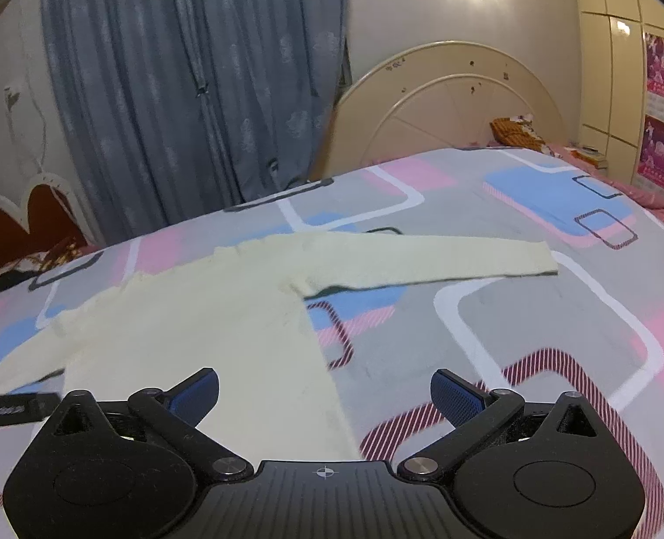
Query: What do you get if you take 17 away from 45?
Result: Taking 17 away from 45 leaves 28.
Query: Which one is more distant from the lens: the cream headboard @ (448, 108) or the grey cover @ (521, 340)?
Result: the cream headboard
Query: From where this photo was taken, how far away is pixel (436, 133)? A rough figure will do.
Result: 1595mm
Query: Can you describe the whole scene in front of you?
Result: I'm looking at a bedroom with a large bed covered in a grey, blue, pink and white patterned sheet, and a cream long-sleeved garment lying flat on it. Behind the bed are a blue-grey curtain and a curved cream headboard, with cream panels and pink posters on the right. My black gripper jaws are visible at the bottom of the view.
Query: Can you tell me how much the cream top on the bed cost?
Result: No, I can't tell its price.
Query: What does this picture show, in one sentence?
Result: A cream long-sleeved top is spread out on a bed with a patterned cover, with my black gripper in the foreground.
